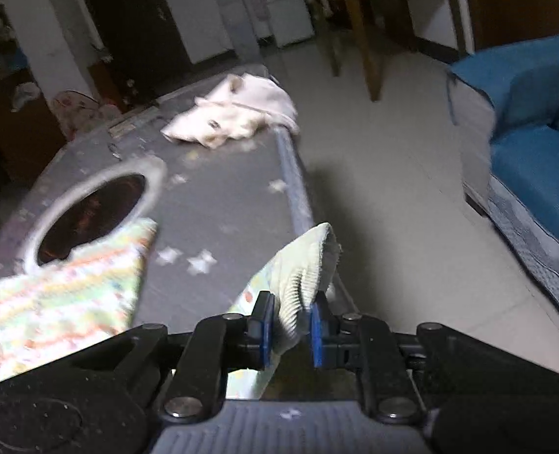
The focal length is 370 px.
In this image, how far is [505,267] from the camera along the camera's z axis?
3.113ft

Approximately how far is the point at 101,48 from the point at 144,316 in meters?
4.992

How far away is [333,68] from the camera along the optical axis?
8.944ft

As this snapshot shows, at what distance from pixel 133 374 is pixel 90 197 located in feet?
2.068

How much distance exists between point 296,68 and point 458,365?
3.492 m

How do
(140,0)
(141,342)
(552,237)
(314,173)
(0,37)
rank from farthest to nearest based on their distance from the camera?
(140,0), (0,37), (314,173), (552,237), (141,342)

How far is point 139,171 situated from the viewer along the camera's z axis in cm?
60.6

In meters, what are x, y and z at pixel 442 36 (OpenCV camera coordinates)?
(1.175, -1.370, 2.183)

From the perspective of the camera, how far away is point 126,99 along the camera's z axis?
4.100m

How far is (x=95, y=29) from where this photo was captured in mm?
3907

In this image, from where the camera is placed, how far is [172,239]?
401 millimetres

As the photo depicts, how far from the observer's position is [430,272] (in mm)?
1048

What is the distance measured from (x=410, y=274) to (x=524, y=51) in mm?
781

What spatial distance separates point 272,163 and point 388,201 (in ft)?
3.270

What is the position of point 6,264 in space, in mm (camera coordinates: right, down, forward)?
(-495, 74, 521)

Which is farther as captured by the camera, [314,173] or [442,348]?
[314,173]

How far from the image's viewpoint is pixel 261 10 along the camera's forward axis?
397.2 centimetres

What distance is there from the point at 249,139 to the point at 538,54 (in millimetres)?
907

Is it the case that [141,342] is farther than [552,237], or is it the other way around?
[552,237]

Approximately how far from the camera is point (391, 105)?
2029 mm

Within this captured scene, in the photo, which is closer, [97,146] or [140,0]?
[97,146]

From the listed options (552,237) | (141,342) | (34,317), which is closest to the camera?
(141,342)

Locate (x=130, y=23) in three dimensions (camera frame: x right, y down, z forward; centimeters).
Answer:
(-200.4, -267.0, 399.0)
